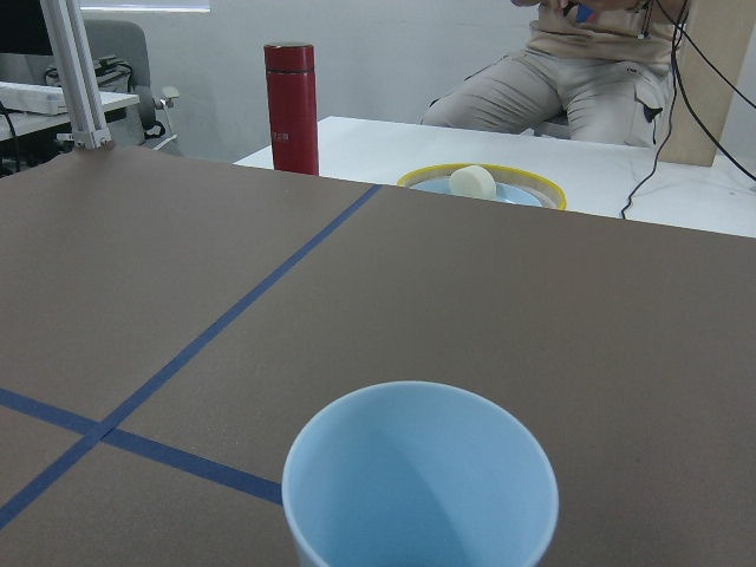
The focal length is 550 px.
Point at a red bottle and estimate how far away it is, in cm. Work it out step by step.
Pixel: (289, 62)
Endpoints: (269, 110), (315, 107)
Size in pixels = √((315 − 269)² + (110 − 107)²) = 46 px
True size ≈ 6.0 cm
Distance from the camera = focal length × true size ÷ size in pixels = 550 × 6.0 ÷ 46 = 71.7 cm
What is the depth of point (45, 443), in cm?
27.5
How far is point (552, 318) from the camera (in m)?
0.379
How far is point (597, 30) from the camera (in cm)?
134.0
